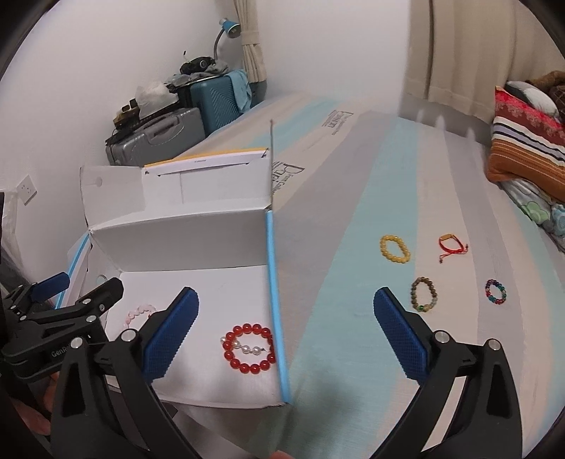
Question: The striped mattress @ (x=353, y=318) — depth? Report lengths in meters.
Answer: 0.286 m.

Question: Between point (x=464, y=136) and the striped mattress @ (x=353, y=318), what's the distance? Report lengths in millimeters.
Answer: 1221 mm.

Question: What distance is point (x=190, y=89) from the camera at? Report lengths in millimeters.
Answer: 823 mm.

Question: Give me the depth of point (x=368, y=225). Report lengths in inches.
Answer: 16.9 in.

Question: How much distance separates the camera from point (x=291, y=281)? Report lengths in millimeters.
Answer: 339 mm.

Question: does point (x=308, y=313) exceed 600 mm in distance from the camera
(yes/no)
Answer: No.

